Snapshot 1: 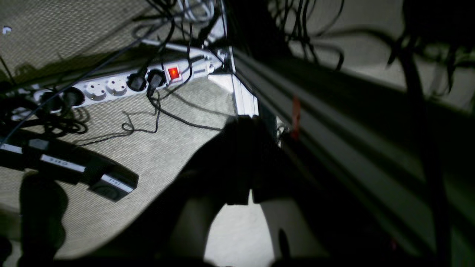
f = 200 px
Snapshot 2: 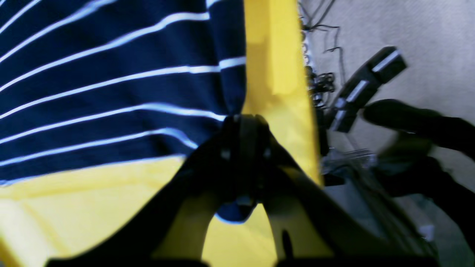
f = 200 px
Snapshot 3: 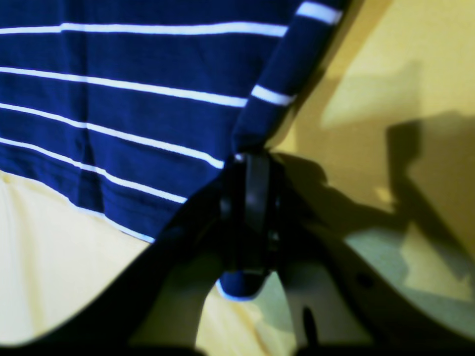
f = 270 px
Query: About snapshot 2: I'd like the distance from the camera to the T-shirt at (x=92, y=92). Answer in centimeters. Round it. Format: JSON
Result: {"value_cm": 17}
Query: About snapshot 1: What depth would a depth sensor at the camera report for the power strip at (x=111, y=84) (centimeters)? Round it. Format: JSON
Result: {"value_cm": 45}
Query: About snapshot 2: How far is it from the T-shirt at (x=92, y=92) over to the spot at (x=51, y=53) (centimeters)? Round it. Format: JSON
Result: {"value_cm": 4}
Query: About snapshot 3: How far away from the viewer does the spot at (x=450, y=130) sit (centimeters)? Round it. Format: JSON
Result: {"value_cm": 8}
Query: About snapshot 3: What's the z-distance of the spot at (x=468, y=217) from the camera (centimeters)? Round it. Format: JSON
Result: {"value_cm": 9}
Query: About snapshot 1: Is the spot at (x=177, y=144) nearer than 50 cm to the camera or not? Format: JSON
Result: {"value": false}
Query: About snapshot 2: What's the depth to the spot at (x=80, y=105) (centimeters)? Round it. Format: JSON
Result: {"value_cm": 17}
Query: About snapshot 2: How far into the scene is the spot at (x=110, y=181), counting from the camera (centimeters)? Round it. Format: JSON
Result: {"value_cm": 21}
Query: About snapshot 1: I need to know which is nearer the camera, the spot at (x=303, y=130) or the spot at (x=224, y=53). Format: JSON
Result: {"value": "spot at (x=303, y=130)"}
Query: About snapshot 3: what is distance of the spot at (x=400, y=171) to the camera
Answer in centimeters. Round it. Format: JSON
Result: {"value_cm": 9}
